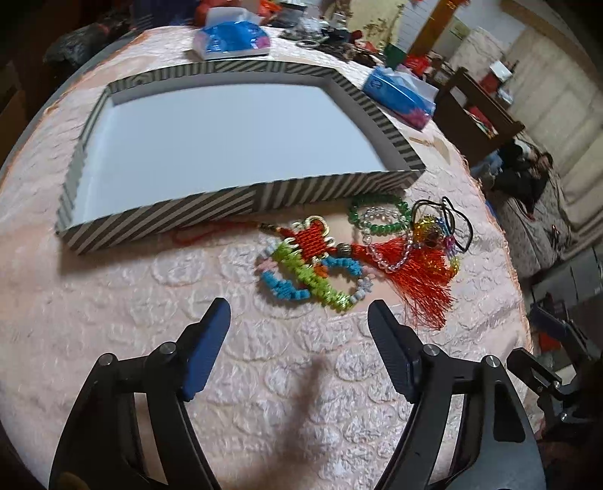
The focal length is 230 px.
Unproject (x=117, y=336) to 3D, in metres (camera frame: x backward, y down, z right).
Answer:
(-0.109, 0.058, -0.118)

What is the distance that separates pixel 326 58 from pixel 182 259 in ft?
1.778

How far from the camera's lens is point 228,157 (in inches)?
7.49

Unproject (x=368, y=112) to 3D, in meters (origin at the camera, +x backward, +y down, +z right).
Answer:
(-0.256, -0.175, 0.091)

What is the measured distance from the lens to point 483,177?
4.638 ft

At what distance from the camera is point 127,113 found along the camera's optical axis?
0.606 ft

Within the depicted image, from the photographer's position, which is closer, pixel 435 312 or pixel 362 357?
pixel 362 357

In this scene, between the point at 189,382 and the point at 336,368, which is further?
the point at 336,368

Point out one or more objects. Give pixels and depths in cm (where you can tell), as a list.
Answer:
- clear bead strand [392, 260]
- red knot ornament [311, 238]: 17.3 cm
- beaded bracelet [313, 277]
- green bead bracelet [379, 217]
- pink embossed tablecloth [151, 294]: 12.8 cm
- striped shallow box [170, 217]: 13.2 cm

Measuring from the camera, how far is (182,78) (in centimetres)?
21.2

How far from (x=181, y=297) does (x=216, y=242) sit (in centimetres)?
4.5

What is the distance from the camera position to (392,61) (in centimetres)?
137.9

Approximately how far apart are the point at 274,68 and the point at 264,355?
338 mm

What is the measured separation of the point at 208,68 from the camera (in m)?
0.217

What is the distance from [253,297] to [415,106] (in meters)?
0.395

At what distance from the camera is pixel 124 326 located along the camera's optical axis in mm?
113

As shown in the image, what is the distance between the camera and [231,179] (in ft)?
0.594

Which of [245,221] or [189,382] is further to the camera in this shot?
[245,221]
